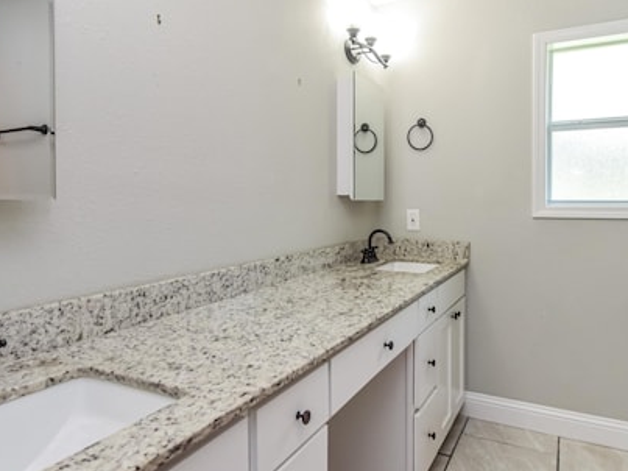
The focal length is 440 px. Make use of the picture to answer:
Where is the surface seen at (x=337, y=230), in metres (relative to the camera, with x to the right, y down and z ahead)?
(0.12, -0.03, 2.26)

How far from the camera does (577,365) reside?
2.21 m

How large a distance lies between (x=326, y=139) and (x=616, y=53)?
4.94 feet

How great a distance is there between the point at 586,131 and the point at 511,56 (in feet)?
1.79

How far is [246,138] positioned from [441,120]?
51.6 inches

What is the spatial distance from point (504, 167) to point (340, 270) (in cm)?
105

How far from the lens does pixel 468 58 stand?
236cm

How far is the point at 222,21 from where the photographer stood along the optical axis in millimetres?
1471

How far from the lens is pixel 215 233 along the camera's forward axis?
1489 millimetres

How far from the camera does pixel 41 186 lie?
988mm

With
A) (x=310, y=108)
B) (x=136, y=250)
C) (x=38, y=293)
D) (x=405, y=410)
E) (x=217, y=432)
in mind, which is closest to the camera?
(x=217, y=432)

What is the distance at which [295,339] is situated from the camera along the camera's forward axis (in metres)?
1.07

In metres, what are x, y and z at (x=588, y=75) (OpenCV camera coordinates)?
(1.40, -0.82, 2.16)

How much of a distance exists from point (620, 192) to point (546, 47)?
82 cm

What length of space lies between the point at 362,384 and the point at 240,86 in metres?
1.07

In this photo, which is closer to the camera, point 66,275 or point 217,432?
point 217,432

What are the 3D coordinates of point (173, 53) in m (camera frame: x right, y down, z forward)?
(-0.41, -0.54, 1.30)

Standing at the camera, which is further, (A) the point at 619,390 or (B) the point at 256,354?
(A) the point at 619,390

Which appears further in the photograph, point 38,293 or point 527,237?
point 527,237

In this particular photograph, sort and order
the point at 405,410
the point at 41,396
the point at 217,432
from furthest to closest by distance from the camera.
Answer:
1. the point at 405,410
2. the point at 41,396
3. the point at 217,432

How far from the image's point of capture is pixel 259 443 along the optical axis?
81 cm

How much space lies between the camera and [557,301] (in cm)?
223

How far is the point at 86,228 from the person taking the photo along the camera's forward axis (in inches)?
43.5
